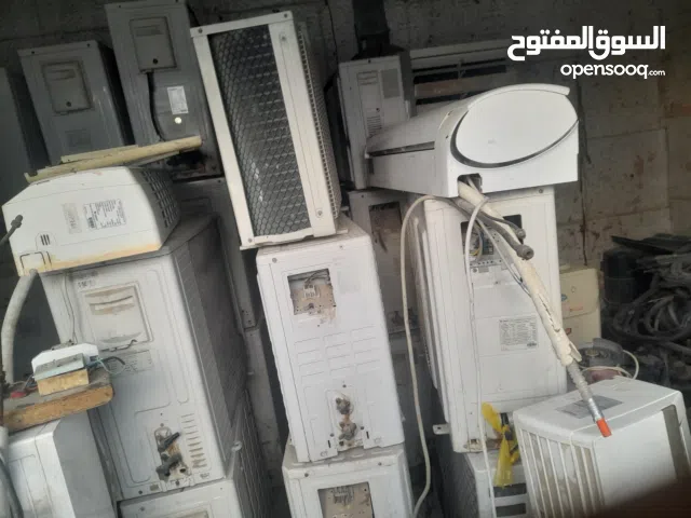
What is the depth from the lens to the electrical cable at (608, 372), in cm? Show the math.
Opposite edges: (583, 375), (628, 371)
Physical size across the view ≈ 11.6 cm
Size in the image = √((628 − 583)² + (375 − 371)²) = 45 px
Focal length ≈ 500 px
Distance from the camera = focal length × physical size / size in the image = 500 × 11.6 / 45 = 128.9 cm
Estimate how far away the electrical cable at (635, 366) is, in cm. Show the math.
Opposite edges: (626, 349), (635, 379)
Physical size across the view ≈ 8.2 cm
Size in the image = √((635 − 626)² + (379 − 349)²) = 31 px
Distance from the camera = focal length × physical size / size in the image = 500 × 8.2 / 31 = 132.3 cm
